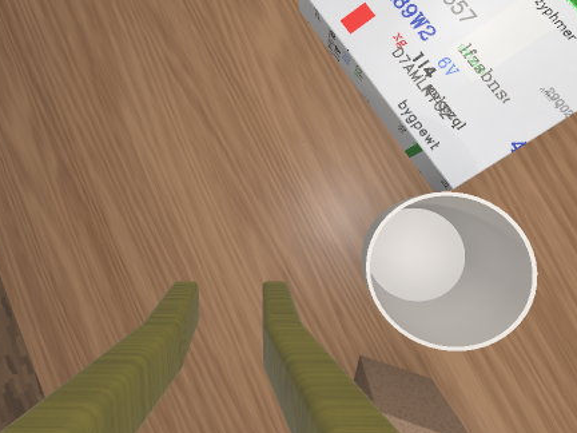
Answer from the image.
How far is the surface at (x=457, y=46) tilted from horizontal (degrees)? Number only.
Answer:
0
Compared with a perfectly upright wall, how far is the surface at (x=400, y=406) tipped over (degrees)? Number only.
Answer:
0
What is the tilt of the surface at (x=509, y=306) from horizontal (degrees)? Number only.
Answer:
88
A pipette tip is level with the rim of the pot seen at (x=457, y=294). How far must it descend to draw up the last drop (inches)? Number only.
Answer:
3.0
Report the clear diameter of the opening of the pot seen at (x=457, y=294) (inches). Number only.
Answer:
4.1
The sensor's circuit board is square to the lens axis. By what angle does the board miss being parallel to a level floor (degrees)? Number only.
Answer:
5
